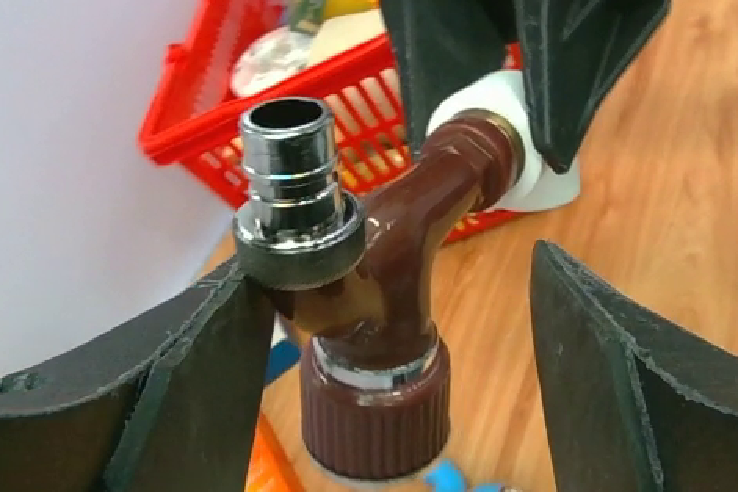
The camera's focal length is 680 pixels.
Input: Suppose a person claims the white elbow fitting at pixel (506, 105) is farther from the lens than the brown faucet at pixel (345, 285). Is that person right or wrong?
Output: right
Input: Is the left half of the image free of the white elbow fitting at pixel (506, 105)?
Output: yes
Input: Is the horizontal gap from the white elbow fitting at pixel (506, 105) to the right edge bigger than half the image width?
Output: no
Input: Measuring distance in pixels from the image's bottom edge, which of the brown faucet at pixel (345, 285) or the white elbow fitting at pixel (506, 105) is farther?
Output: the white elbow fitting
